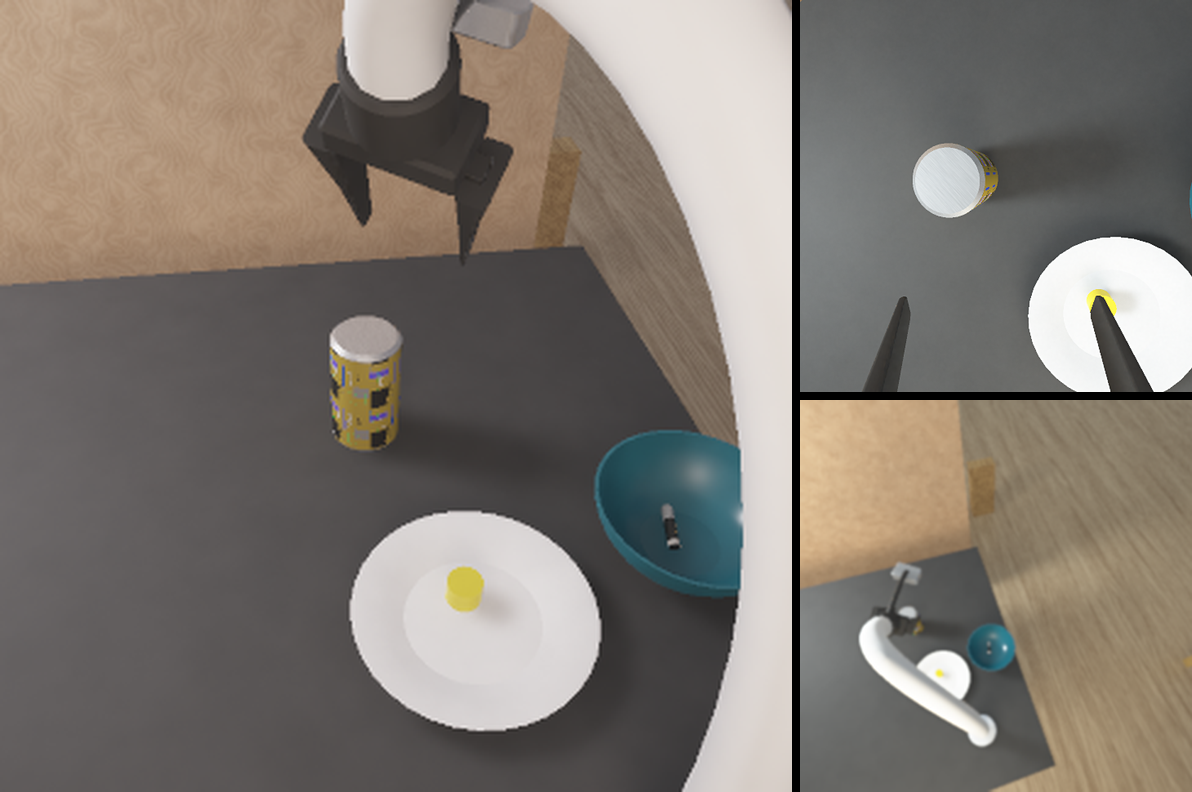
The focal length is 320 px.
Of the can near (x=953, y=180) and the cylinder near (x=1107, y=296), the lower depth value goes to the can.
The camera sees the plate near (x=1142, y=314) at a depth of 39 cm.
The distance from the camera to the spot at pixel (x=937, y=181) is 28 cm.
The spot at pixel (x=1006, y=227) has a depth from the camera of 40 cm.
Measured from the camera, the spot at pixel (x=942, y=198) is 28 cm away.
